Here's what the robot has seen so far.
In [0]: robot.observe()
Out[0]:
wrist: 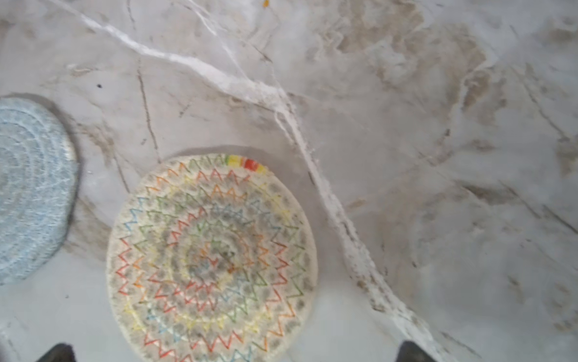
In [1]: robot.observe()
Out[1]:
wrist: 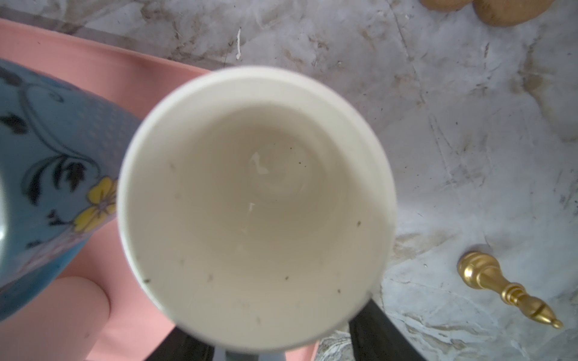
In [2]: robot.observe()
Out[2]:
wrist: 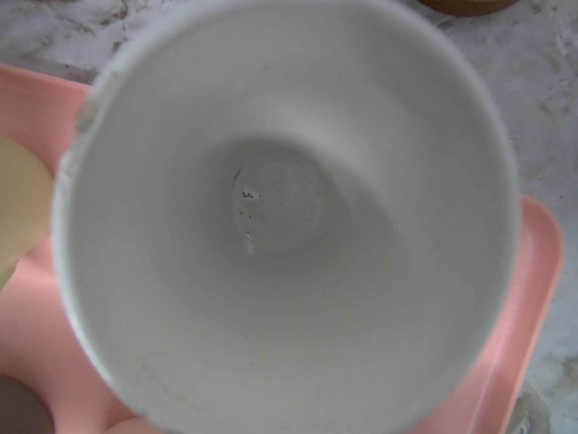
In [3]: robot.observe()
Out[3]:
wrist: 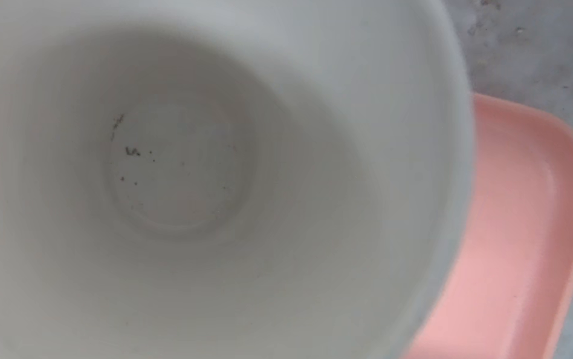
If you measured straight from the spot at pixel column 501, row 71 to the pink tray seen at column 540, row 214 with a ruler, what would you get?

5.6 cm

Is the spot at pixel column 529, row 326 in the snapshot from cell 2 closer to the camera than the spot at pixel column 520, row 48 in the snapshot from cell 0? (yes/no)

yes

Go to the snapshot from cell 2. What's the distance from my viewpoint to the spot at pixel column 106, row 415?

15.5 cm

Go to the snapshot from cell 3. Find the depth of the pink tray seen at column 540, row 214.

20.1 cm

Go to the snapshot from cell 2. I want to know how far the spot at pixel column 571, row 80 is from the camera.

15.4 cm

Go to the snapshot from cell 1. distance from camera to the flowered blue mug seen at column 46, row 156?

6.6 cm

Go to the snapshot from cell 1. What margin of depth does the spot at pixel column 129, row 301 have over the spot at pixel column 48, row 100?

11.0 cm

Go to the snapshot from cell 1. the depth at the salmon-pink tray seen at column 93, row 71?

14.7 cm

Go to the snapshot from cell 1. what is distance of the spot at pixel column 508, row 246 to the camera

17.1 cm

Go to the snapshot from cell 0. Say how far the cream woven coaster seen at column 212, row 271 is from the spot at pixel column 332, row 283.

5.9 cm

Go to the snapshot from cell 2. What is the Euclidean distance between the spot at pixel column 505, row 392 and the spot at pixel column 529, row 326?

4.1 cm

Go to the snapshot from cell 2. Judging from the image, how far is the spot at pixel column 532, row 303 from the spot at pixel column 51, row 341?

28.9 cm

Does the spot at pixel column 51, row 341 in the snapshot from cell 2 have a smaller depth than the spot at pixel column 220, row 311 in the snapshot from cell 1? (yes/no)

no

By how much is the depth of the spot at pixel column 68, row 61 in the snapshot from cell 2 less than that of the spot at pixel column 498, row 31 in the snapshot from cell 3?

5.3 cm

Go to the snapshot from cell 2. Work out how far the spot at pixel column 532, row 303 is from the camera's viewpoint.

15.8 cm

